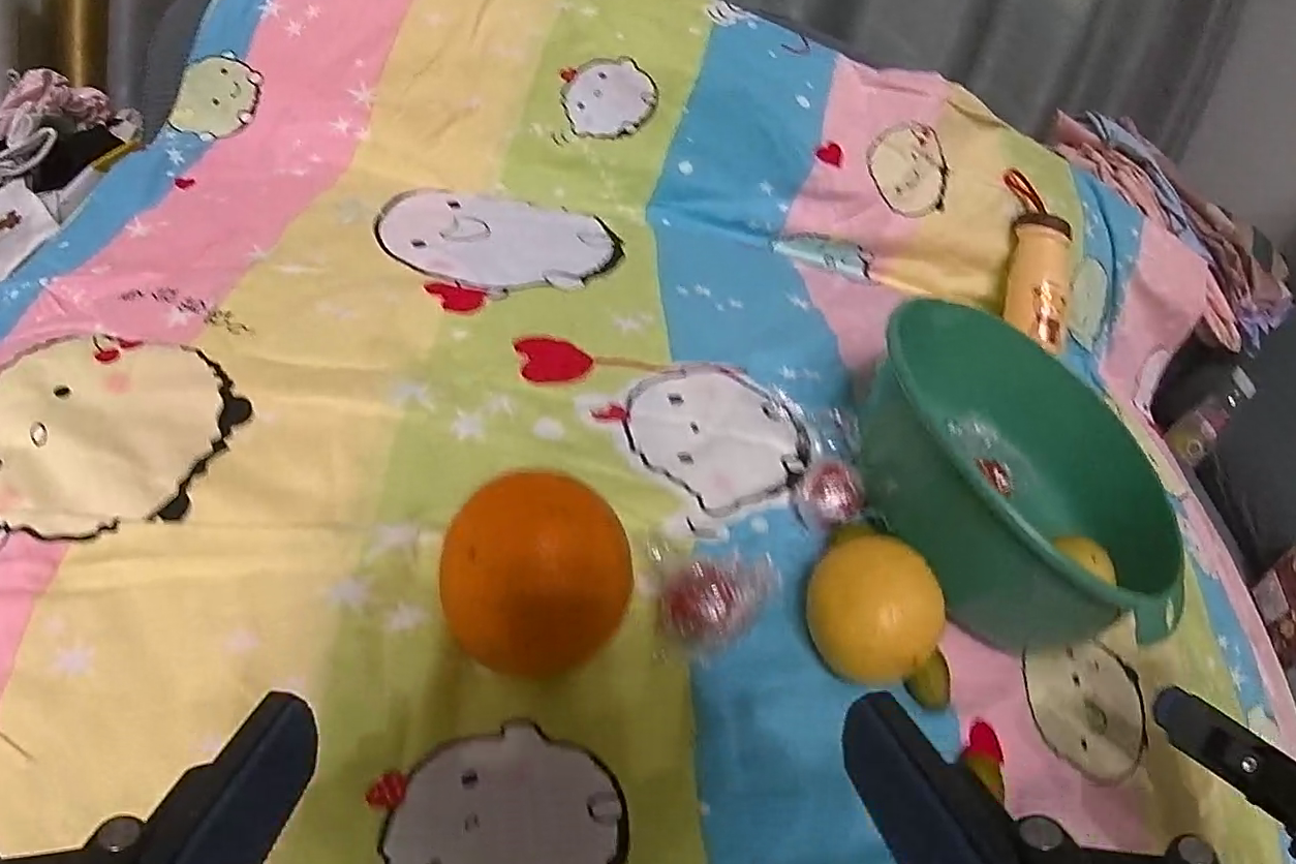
**Question:** The orange at pixel (534,574) width?
**Answer:** ~5.8 cm.

**Question:** Depth to the orange at pixel (534,574), please.
**Answer:** ~17.1 cm.

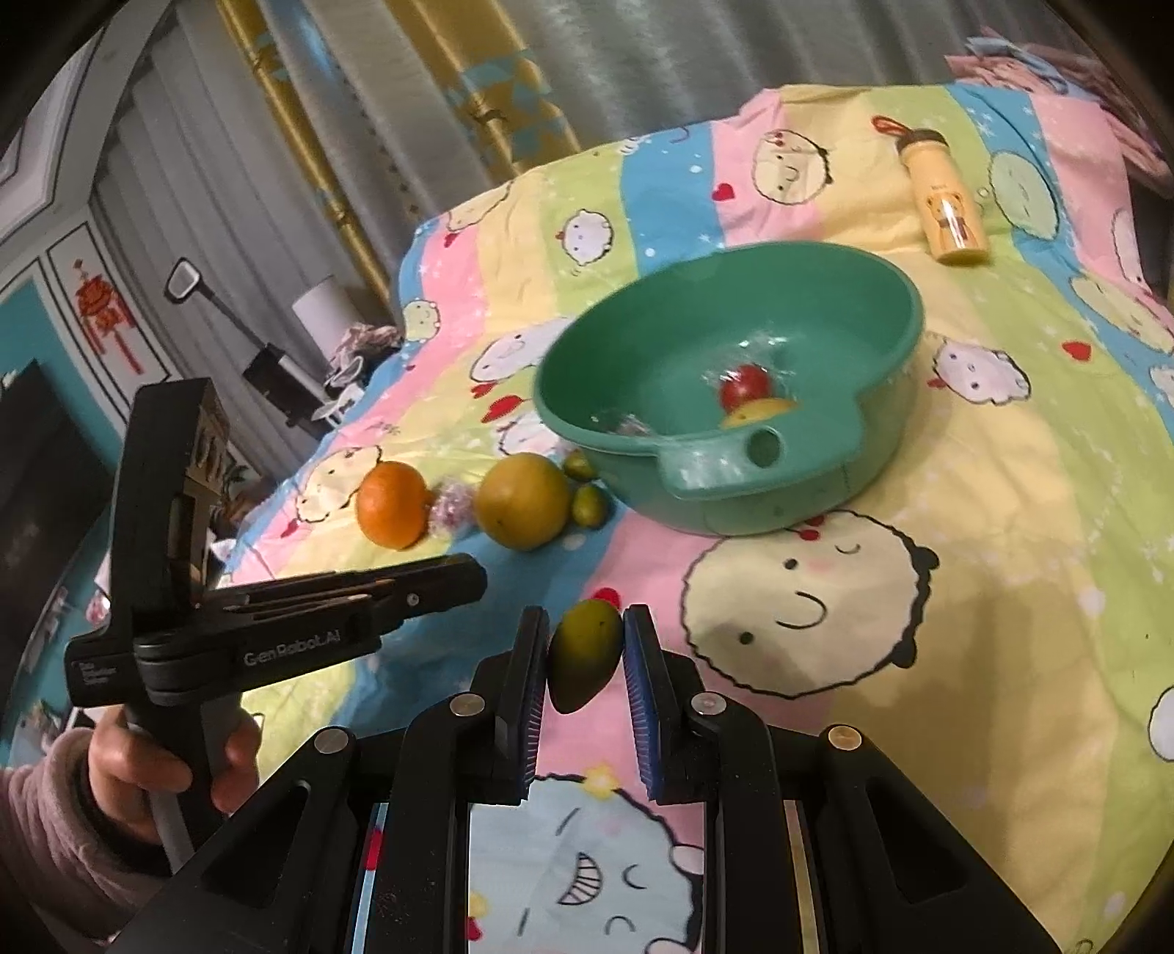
**Question:** The yellow-green mango at pixel (584,654) width?
**Answer:** ~1.8 cm.

**Question:** Depth to the green basin at pixel (698,470), please.
**Answer:** ~14.0 cm.

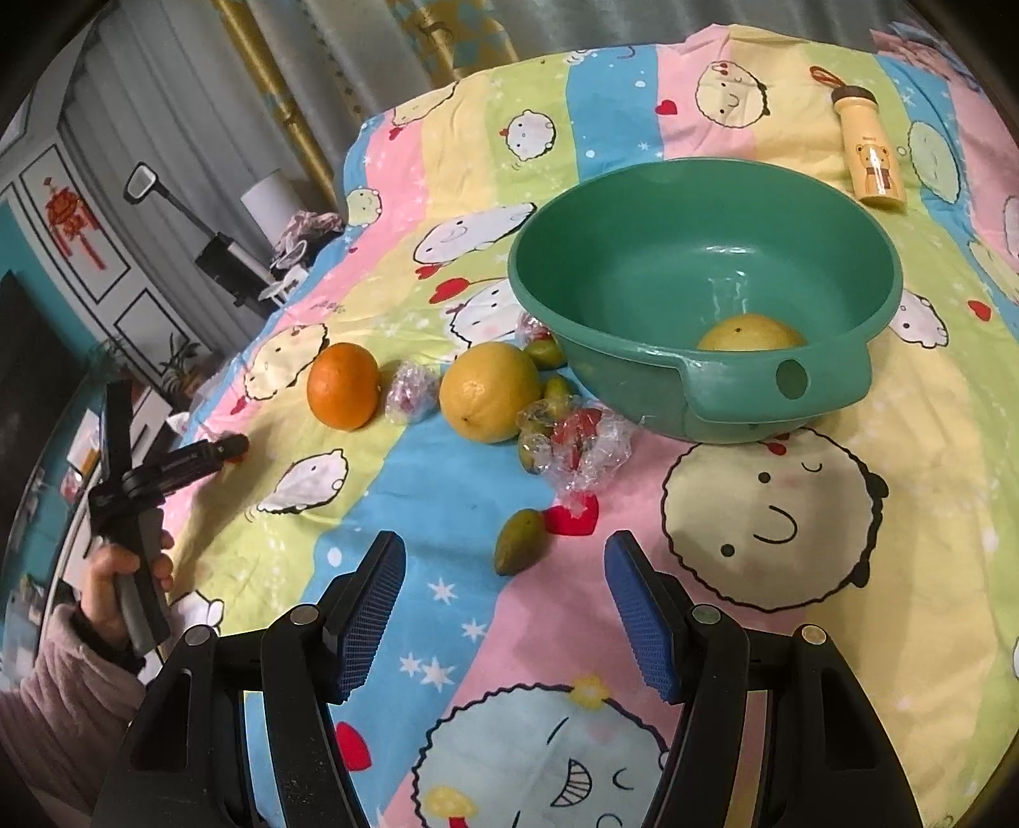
**Question:** The large yellow fruit at pixel (489,392) width?
**Answer:** ~4.4 cm.

**Question:** Depth to the large yellow fruit at pixel (489,392), please.
**Answer:** ~18.9 cm.

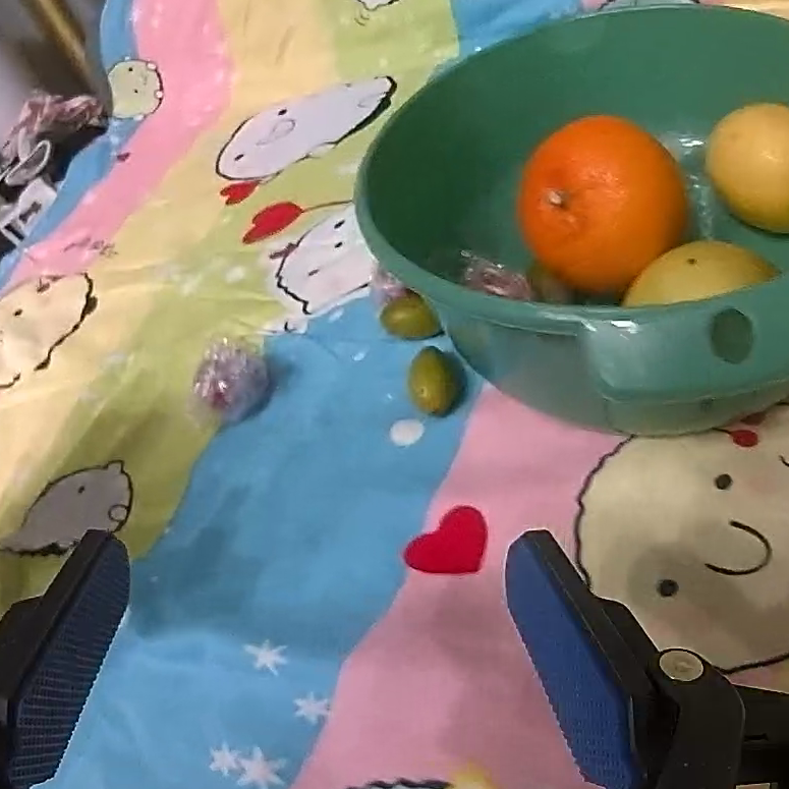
**Question:** The wrapped fruit at pixel (230,380) width?
**Answer:** ~3.6 cm.

**Question:** Depth to the bowl at pixel (780,349), please.
**Answer:** ~10.9 cm.

